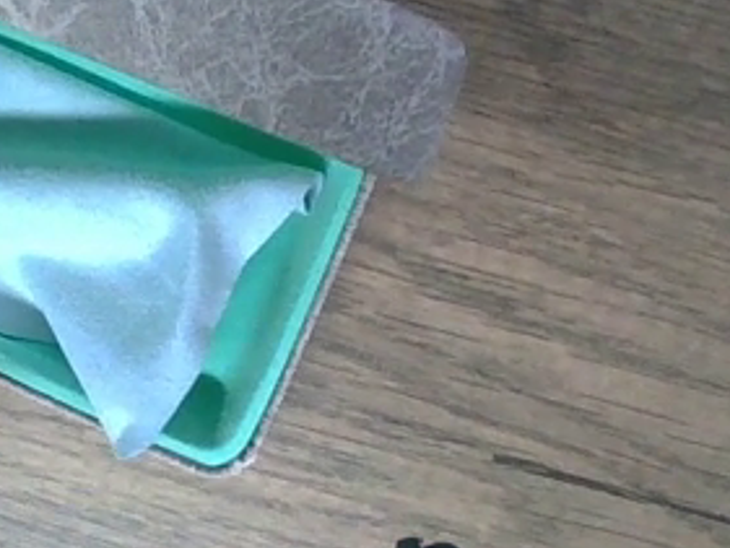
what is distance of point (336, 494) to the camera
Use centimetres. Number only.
19.7

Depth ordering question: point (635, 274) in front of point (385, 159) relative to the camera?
no

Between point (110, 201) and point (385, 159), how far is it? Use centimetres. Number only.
6.1

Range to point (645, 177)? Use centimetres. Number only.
19.4

